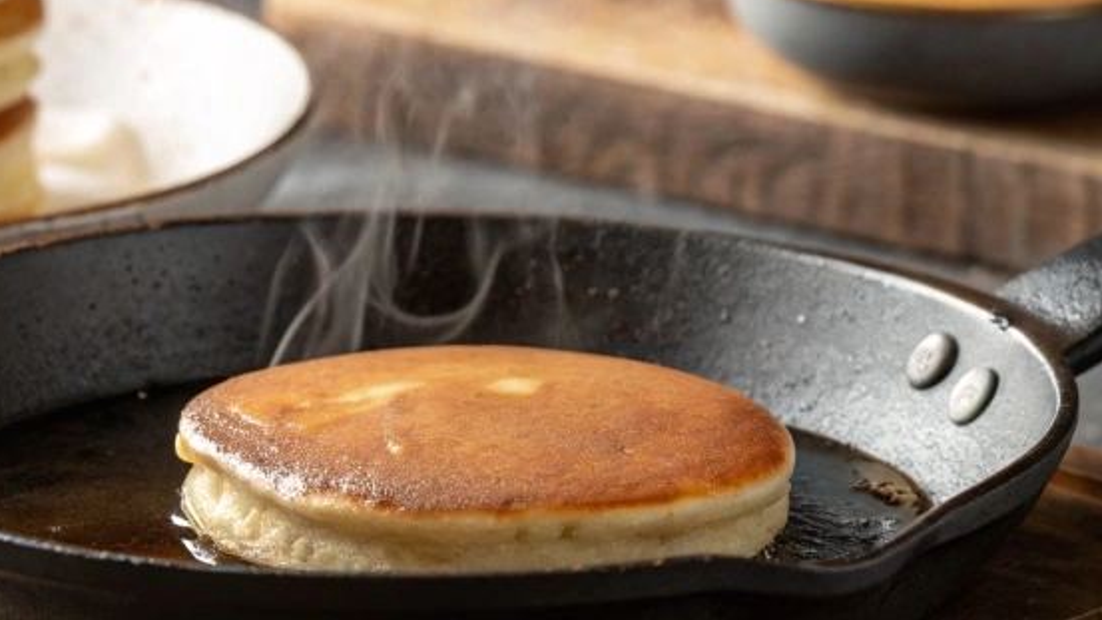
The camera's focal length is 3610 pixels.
the pancake in small pan @ [483, 463] depth estimate: 24.9 inches
the small black pan @ [963, 38] → the black pan rim @ [411, 589] length: 16.8 inches
the small black pan @ [963, 38] depth estimate: 37.7 inches
depth offset the point at [897, 176] relative to the point at [726, 337]: 8.6 inches
point-to-point distance the point at [897, 176]–the pancake in small pan @ [483, 463]: 14.6 inches
distance from the point at [959, 212] to the point at [564, 615]: 16.4 inches
depth order the black pan rim @ [411, 589] vs the point at [959, 212] - farther: The point at [959, 212]
the point at [564, 615] depth (from camera): 22.8 inches
